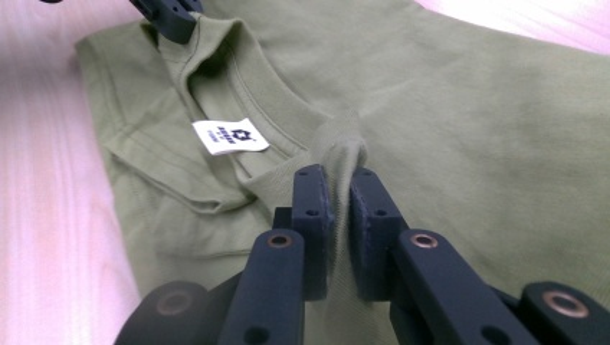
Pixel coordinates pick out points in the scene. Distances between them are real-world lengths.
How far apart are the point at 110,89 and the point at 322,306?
22.0 centimetres

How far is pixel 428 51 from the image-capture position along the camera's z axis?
7.62 inches

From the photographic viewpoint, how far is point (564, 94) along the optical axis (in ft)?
0.511

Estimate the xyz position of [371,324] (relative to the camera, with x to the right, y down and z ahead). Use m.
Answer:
(0.019, 0.044, 0.089)

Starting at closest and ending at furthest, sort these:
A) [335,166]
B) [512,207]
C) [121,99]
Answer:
1. [335,166]
2. [512,207]
3. [121,99]

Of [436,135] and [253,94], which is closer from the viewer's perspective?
[436,135]

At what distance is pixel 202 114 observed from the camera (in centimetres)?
19.1

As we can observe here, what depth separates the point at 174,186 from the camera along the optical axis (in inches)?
6.30

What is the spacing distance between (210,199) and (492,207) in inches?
5.01

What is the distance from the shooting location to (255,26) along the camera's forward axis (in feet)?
0.770

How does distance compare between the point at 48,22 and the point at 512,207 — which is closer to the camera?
the point at 512,207

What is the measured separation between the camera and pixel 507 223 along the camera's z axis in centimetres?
12.5

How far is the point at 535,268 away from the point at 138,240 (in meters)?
0.168

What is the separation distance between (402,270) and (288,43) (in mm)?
191

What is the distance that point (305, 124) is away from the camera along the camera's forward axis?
0.553 feet

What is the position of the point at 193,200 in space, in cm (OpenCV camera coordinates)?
(-5.5, 1.4, 15.4)

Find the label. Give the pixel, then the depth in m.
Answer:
(232, 137), 0.170 m

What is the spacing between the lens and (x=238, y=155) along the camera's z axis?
16.4cm
